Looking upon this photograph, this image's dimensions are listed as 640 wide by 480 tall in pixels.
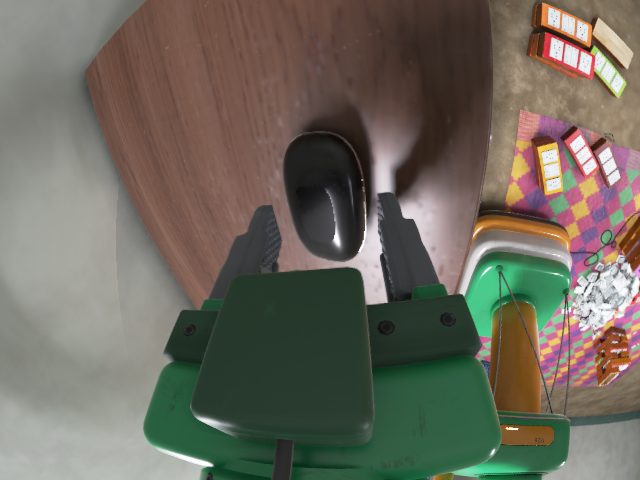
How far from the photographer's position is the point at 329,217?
15.5 centimetres

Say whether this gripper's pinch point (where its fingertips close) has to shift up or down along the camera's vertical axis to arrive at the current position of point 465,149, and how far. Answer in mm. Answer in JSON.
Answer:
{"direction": "up", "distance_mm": 37}

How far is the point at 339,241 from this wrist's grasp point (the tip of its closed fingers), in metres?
0.018

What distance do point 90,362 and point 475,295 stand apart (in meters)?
1.040

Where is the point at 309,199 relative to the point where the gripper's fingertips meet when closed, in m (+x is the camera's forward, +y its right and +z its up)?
(-0.005, -0.010, 0.010)

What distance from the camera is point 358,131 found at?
0.472 feet

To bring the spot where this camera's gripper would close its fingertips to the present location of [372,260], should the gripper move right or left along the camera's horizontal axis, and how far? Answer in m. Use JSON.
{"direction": "right", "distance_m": 0.038}

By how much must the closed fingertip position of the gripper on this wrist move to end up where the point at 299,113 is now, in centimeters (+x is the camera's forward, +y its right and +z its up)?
(-0.6, -1.7, 6.7)

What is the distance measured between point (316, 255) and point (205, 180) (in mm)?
134

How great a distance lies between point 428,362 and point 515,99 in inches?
36.74

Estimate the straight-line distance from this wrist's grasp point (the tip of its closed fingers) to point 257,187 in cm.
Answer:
8.0

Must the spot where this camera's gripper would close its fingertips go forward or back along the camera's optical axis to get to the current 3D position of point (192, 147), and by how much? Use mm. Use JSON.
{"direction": "forward", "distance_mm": 51}

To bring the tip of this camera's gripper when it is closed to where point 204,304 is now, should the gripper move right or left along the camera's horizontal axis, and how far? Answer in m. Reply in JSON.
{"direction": "left", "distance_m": 0.049}

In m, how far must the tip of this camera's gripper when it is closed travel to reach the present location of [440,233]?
0.078

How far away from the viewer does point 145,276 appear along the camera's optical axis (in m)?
0.393

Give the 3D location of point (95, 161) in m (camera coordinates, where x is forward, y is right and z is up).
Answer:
(0.276, -0.339, 0.119)

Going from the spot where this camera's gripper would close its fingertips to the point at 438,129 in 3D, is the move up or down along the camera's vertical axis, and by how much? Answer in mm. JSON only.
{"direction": "up", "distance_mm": 47}

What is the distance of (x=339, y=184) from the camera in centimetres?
14.0

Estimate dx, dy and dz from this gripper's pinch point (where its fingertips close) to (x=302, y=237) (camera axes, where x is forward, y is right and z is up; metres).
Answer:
(0.020, -0.016, -0.012)

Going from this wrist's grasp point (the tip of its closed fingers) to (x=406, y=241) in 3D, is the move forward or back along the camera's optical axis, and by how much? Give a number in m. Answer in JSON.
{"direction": "back", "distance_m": 0.051}
